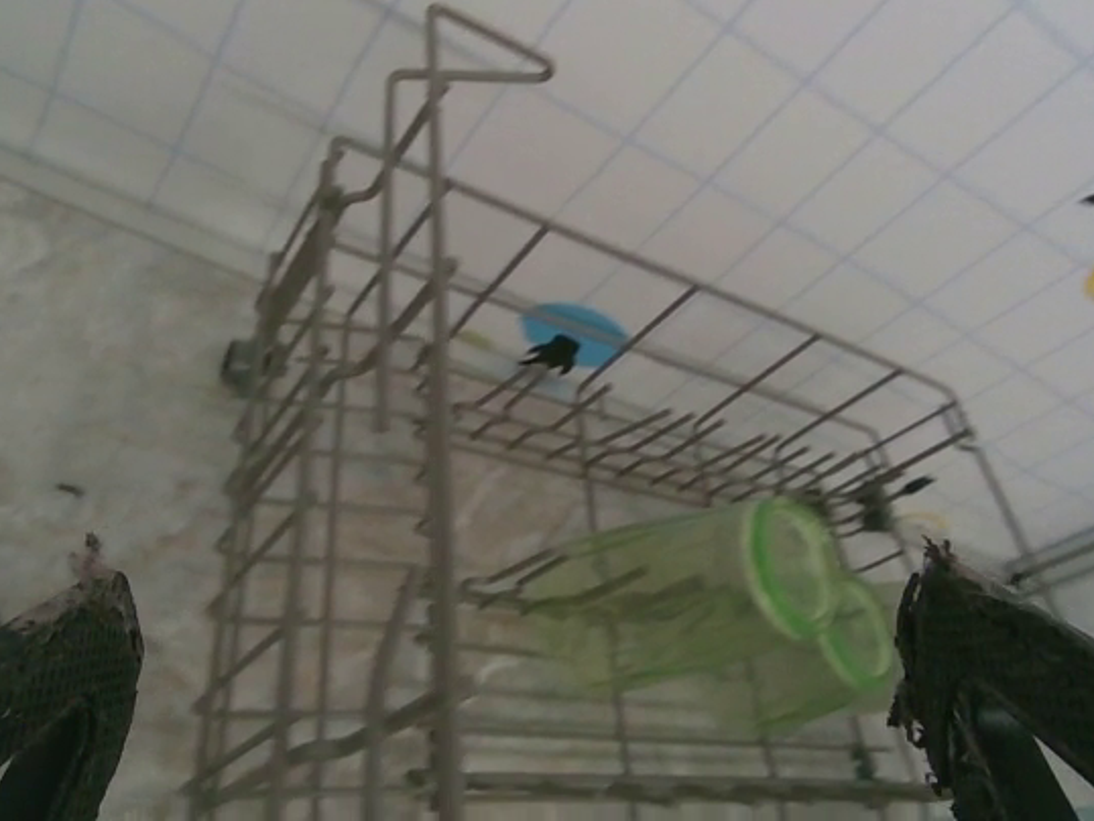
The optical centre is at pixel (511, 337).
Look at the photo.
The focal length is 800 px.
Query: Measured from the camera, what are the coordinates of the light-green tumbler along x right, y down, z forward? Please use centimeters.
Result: (8.5, 11.3, 34.3)
